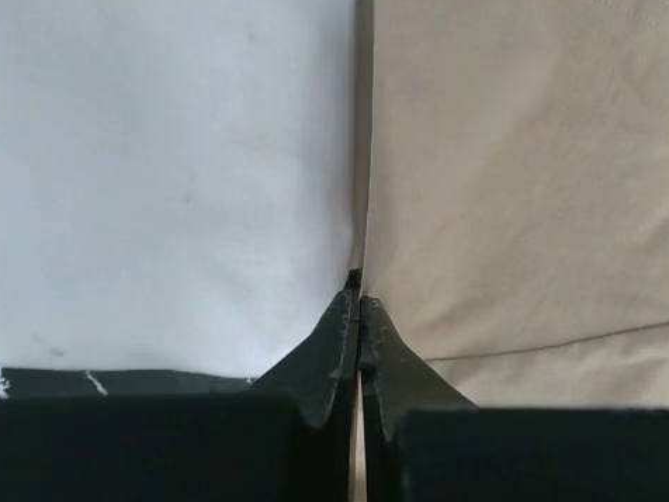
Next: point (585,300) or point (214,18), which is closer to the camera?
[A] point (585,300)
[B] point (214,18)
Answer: [B]
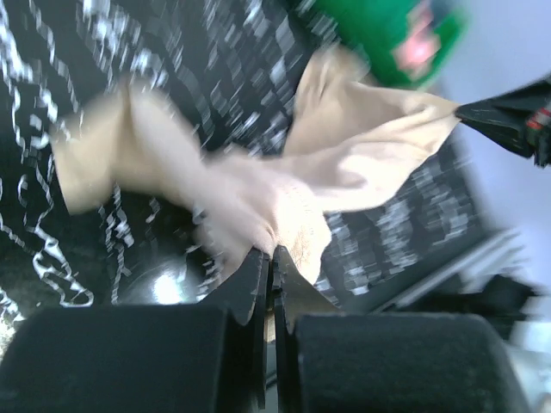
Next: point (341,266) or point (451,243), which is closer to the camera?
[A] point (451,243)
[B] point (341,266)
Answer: [B]
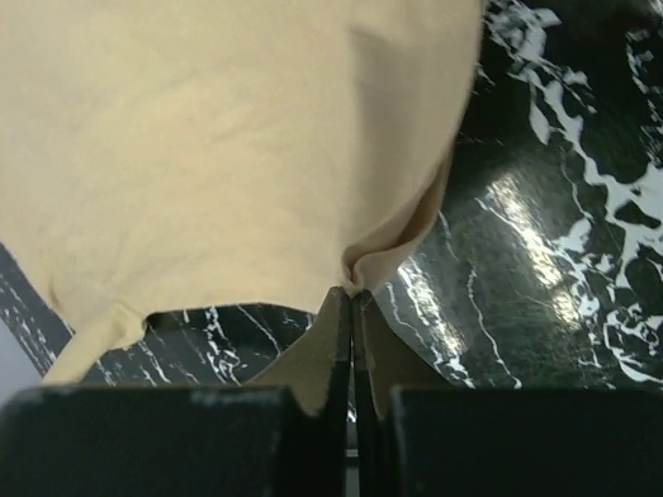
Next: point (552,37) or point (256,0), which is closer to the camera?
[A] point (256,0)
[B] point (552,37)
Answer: [B]
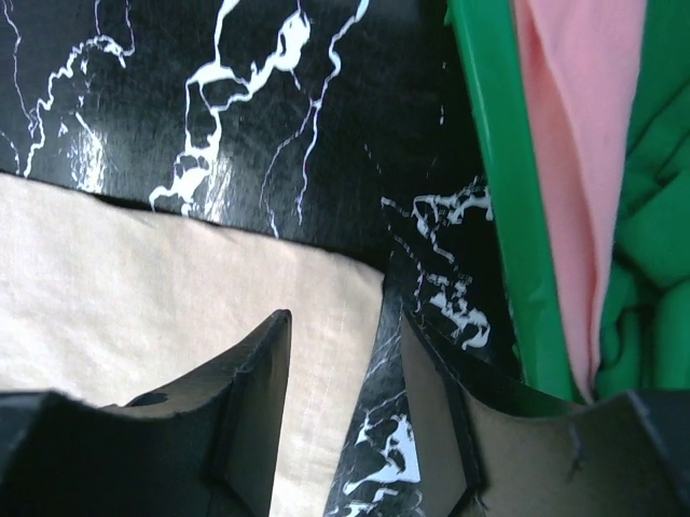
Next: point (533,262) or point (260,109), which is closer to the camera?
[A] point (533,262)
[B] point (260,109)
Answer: [A]
